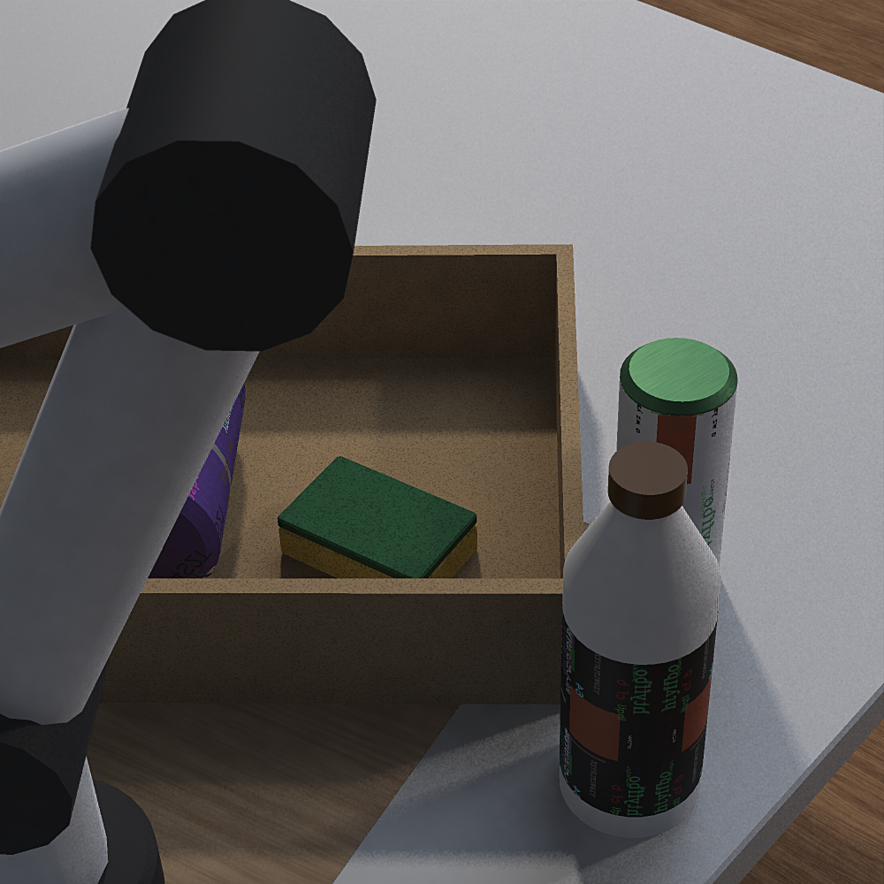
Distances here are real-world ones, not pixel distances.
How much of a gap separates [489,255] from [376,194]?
0.198m

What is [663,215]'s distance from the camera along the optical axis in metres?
1.167

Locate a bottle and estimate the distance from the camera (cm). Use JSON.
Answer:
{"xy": [637, 651], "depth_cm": 73.9}

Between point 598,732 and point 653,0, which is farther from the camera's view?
point 653,0

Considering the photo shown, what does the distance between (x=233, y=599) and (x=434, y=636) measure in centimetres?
9.2

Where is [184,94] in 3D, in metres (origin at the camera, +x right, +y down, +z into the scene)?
(-0.070, -0.094, 0.510)

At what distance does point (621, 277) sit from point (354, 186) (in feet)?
2.007

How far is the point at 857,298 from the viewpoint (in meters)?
1.099

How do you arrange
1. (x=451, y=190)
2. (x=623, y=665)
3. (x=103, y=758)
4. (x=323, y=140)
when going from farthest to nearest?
1. (x=451, y=190)
2. (x=103, y=758)
3. (x=623, y=665)
4. (x=323, y=140)

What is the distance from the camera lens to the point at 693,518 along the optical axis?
0.875 meters

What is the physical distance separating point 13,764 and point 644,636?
0.799ft

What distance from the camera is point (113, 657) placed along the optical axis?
2.835ft

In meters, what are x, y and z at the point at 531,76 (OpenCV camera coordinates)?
(0.062, -0.252, 1.293)

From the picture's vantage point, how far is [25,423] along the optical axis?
3.387ft

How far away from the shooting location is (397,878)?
0.809 metres

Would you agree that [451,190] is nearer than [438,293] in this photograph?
No

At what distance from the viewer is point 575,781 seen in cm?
81.5

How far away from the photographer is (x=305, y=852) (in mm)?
819
